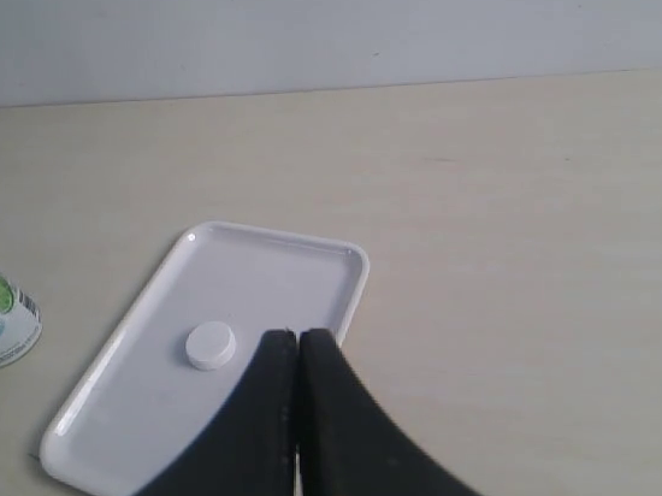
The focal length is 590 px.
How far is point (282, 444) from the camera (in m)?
0.078
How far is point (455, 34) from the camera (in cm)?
66.1
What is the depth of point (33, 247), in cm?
64.0
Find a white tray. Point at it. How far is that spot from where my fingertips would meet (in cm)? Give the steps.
Where the fingertips would meet: pixel (299, 375), depth ≈ 12.0 cm
White tray: pixel (140, 406), depth ≈ 47.1 cm
Forward = object depth − fingertip depth = 47.1 − 12.0 = 35.1 cm
Right of the fingertips ≈ -12.1 cm
Down from the fingertips ≈ 12.2 cm
Straight-line distance = √(forward² + right² + down²) = √(35.1² + (-12.1)² + 12.2²) = 39.1 cm
